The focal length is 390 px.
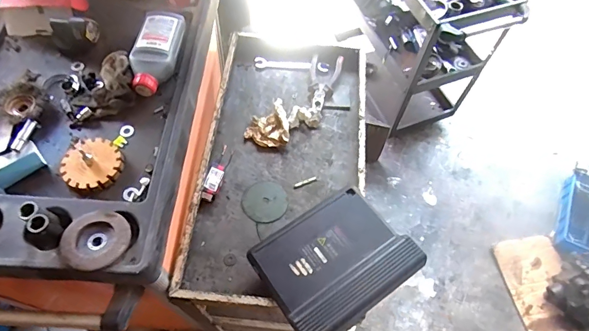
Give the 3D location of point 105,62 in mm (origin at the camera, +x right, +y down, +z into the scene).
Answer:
(-326, -178, 669)

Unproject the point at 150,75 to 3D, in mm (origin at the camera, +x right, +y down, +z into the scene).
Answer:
(-246, -153, 663)

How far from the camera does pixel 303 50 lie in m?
0.948

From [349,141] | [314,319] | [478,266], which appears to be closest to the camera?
[314,319]

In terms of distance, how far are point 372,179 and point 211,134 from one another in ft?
2.761

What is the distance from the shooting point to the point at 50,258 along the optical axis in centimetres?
53.9

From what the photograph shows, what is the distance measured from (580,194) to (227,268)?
1.331 m

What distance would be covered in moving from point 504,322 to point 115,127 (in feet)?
4.313

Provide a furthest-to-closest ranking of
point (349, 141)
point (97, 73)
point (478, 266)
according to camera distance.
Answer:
point (478, 266), point (349, 141), point (97, 73)

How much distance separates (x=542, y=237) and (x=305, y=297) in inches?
44.26

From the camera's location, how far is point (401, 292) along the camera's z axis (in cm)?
132.9

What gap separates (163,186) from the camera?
58.5cm

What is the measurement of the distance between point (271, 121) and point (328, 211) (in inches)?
9.90

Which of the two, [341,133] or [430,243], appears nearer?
[341,133]

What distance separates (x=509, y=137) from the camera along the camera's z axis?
5.176ft

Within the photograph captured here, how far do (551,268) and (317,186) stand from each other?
103.1cm

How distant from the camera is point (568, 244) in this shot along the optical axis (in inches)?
52.86

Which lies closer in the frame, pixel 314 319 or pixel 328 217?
pixel 314 319

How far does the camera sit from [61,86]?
0.658 meters

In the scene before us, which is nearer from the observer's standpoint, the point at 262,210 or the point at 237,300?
the point at 237,300

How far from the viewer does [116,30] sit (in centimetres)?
72.2

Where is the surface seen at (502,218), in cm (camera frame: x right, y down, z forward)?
(76.9, 19.6, 143.7)

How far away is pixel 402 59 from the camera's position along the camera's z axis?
4.549 ft
